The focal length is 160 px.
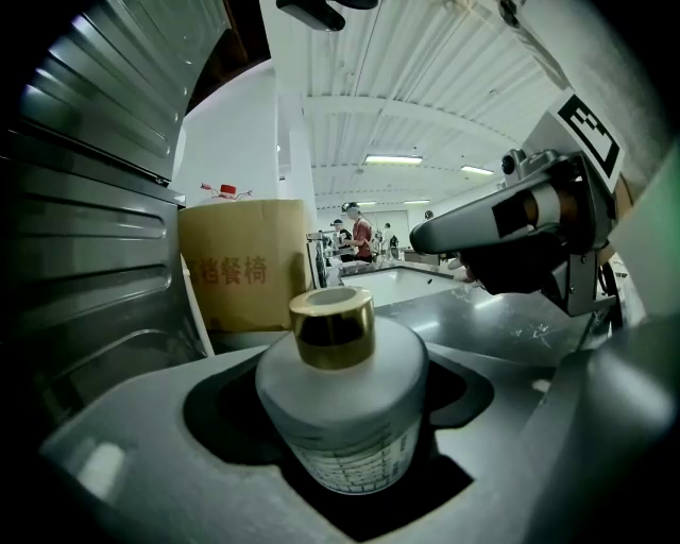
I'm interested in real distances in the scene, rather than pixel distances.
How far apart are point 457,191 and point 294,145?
18.718 feet

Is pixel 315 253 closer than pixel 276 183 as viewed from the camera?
Yes

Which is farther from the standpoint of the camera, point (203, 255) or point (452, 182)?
point (452, 182)

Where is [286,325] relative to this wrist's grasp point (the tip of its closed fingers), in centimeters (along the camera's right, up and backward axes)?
(-19.5, -13.9, -40.4)

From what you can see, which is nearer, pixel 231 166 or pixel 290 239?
pixel 290 239

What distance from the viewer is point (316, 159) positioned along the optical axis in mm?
2930

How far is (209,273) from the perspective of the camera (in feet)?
1.48

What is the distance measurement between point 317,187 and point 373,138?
2.36 meters

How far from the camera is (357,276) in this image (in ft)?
2.29

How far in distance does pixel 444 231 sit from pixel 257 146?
1342 millimetres

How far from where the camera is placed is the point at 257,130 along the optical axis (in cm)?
87.8

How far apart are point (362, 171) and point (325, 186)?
1.64m

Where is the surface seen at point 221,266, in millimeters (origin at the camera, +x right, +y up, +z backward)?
(-394, 10, -457)

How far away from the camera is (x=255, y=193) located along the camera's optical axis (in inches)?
36.88

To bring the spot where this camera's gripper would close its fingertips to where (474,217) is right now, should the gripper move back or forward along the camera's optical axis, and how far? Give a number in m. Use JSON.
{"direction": "back", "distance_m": 0.030}

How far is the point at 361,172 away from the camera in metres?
2.99

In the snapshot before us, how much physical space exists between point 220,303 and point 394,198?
551.4 cm

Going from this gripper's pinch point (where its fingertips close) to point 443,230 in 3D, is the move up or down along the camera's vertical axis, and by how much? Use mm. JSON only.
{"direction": "up", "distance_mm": 79}

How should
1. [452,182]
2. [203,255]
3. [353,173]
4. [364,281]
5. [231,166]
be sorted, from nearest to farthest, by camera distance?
[203,255] < [364,281] < [231,166] < [353,173] < [452,182]

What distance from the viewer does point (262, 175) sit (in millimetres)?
932

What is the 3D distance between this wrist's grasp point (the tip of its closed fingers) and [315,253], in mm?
376

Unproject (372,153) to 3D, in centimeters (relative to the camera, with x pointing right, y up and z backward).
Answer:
(63.9, 238.3, -285.4)

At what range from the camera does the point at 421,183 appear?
14.486 ft

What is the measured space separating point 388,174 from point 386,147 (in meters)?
1.25

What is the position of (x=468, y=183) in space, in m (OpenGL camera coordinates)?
(4.153, 2.824, -4.081)

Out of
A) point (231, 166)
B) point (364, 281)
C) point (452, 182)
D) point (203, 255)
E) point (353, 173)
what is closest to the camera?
point (203, 255)

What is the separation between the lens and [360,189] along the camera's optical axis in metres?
4.79
